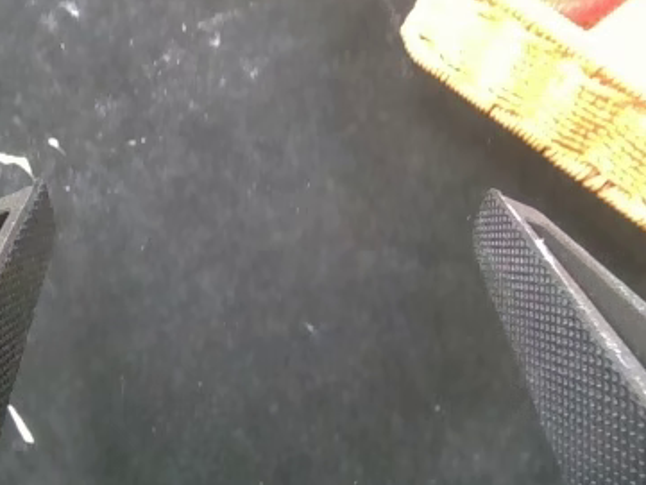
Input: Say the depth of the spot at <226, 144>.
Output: 11.7 in
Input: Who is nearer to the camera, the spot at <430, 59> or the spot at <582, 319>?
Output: The spot at <582, 319>
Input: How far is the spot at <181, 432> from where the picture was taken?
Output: 9.6 in
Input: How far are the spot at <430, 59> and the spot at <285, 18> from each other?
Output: 3.3 in
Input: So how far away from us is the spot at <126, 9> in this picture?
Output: 12.8 in
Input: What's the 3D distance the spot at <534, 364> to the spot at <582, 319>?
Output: 0.6 in
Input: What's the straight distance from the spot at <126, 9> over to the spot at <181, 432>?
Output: 9.4 in
